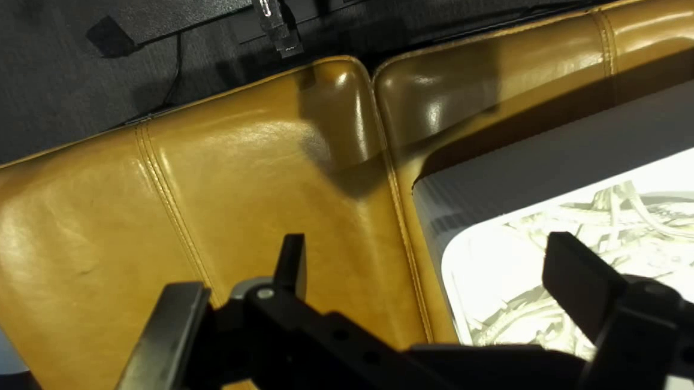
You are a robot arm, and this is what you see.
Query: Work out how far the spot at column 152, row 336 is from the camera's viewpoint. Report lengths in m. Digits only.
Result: 0.096
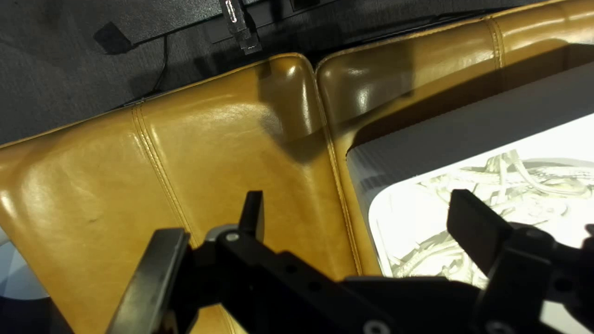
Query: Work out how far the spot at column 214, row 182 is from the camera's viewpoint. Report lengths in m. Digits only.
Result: 0.437
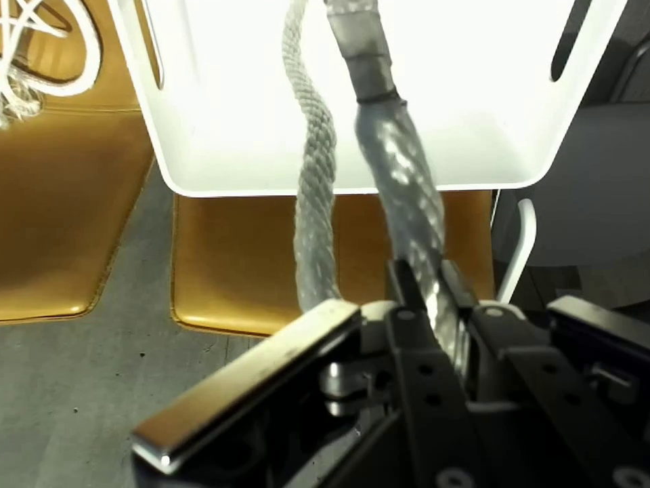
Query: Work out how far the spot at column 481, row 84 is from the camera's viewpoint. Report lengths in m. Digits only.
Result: 0.571
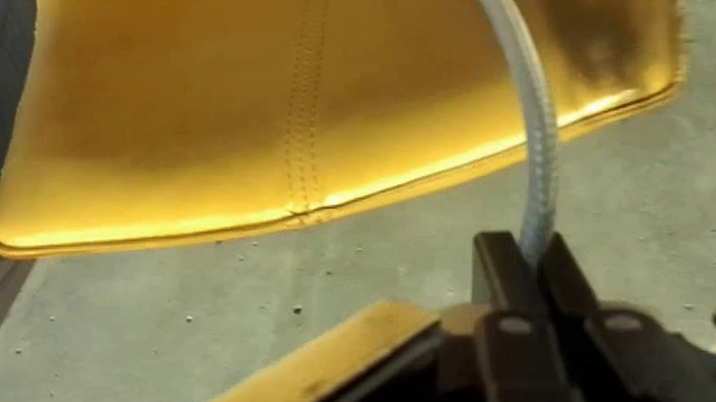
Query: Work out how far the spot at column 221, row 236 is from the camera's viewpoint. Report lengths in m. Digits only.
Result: 0.406
